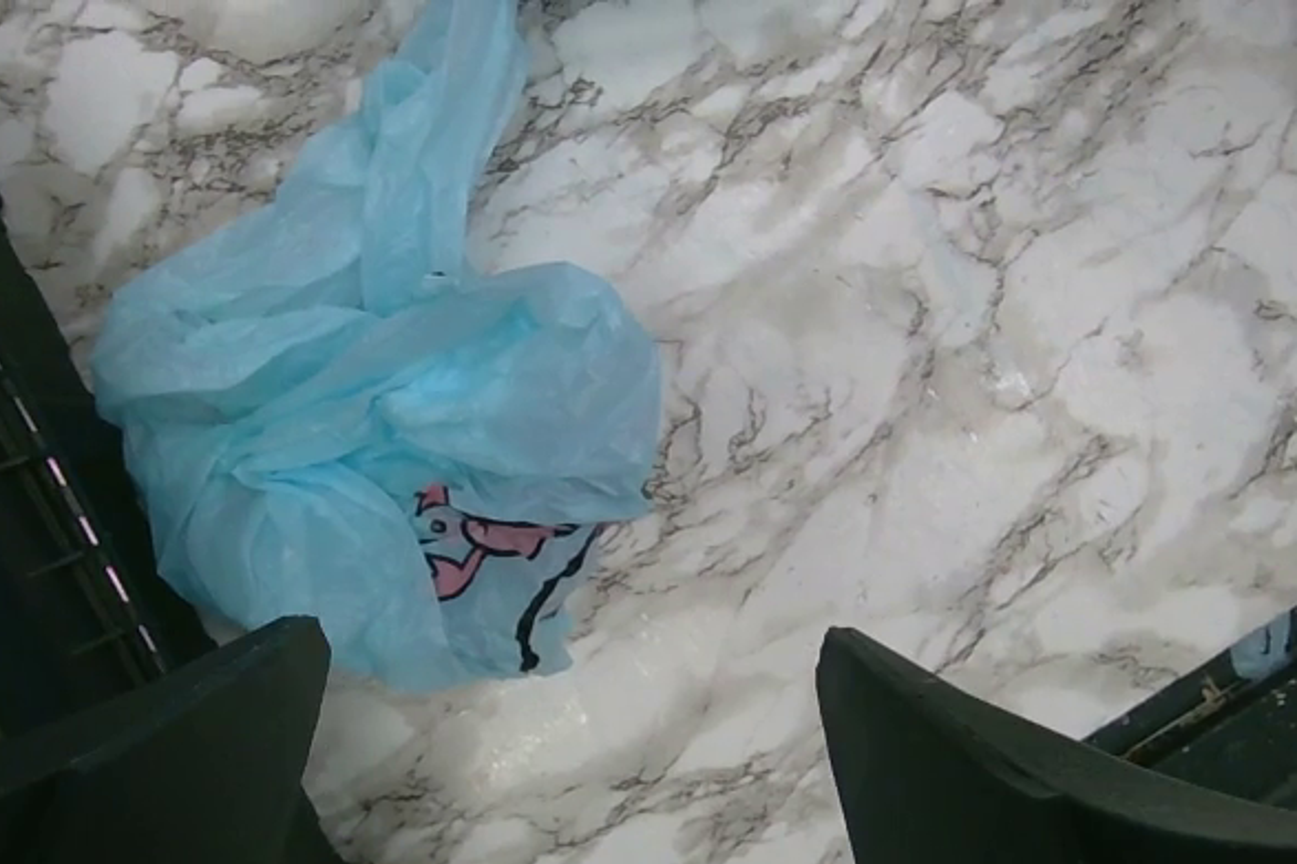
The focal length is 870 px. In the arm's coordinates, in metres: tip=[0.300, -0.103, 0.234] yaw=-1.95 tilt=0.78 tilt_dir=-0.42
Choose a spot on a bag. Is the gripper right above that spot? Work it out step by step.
Bag: at (403, 476)
Where the gripper would land: (560, 556)
Error right in the image ~ -0.053 m
Error up in the image ~ 0.026 m
Image right, in the arm's axes = (cos(yaw), sin(yaw)) = (cos(-1.95), sin(-1.95)) = (-0.370, -0.929)
Image up, in the arm's axes = (-sin(yaw), cos(yaw)) = (0.929, -0.370)
Move = error right * image right + error up * image up = -0.053 * (-0.370, -0.929) + 0.026 * (0.929, -0.370) = (0.044, 0.040) m
Target = tip + move = (0.300, -0.103) + (0.044, 0.040) = (0.344, -0.063) m
Distance to move = sqrt(0.044**2 + 0.040**2) = 0.059 m
Lined up (within 0.02 m)? 0.059 >= 0.02, so no
